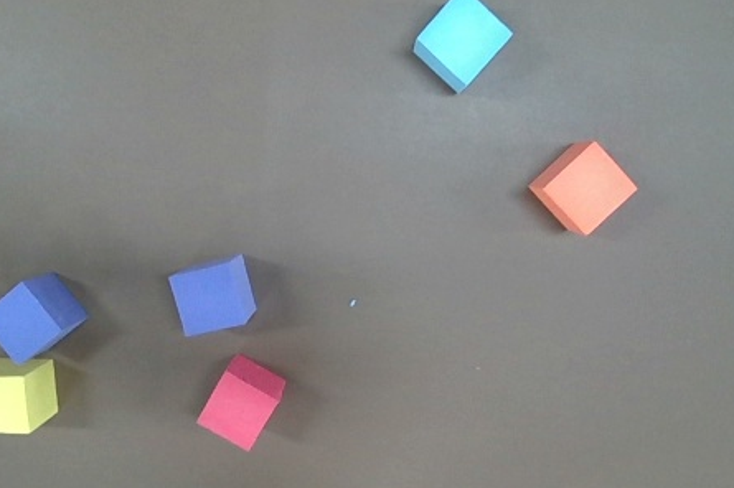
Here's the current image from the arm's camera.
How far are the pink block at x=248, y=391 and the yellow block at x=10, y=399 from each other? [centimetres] Approximately 23 cm.
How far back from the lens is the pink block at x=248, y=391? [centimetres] 61 cm or so.
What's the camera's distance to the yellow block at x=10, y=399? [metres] Roughly 0.62 m.
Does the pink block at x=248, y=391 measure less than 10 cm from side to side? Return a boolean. True
